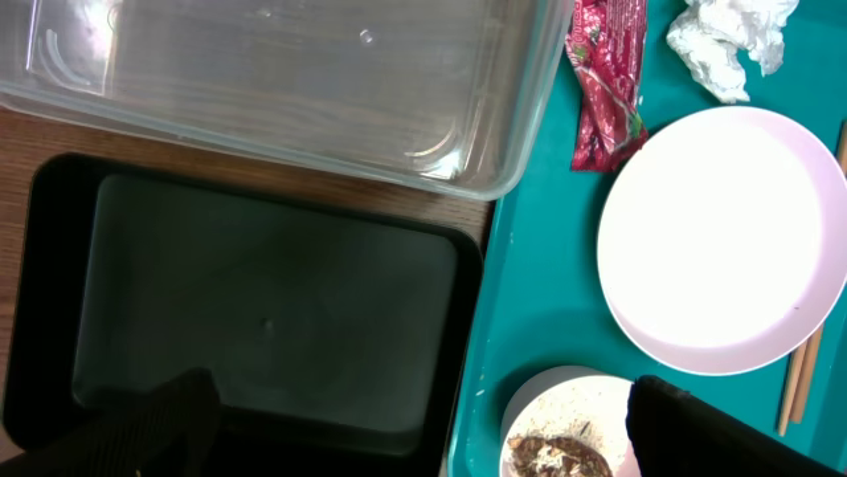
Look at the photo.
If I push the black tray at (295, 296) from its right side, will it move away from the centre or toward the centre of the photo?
away from the centre
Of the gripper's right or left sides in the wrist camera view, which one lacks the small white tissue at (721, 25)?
left
